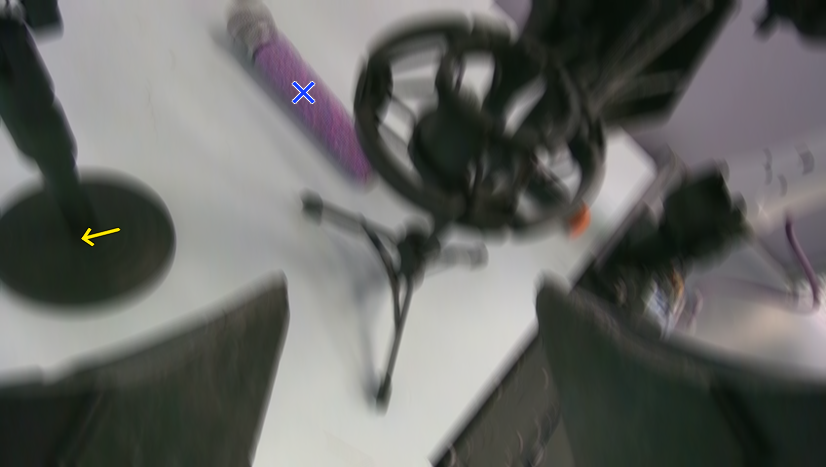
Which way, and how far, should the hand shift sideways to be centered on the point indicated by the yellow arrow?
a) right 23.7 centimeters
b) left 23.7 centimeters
b
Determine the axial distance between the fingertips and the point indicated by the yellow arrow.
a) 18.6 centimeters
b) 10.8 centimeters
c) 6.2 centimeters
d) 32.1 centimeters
b
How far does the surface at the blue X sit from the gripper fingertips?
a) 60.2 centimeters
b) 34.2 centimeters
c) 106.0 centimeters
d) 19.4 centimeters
b
